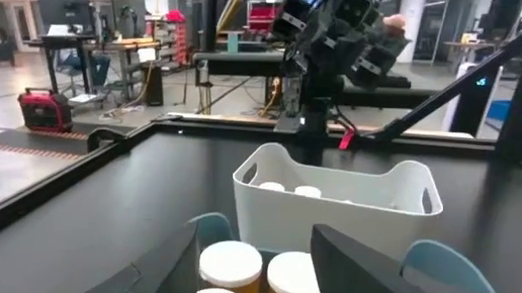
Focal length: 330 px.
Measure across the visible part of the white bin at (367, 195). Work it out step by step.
True span ≈ 18.7 cm
Opposite edges: (235, 195), (442, 207)
Span in pixels = √((442 - 235)² + (207 - 195)²) = 207 px
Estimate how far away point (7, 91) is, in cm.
481.3
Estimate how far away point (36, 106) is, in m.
3.440
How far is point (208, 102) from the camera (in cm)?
130.3
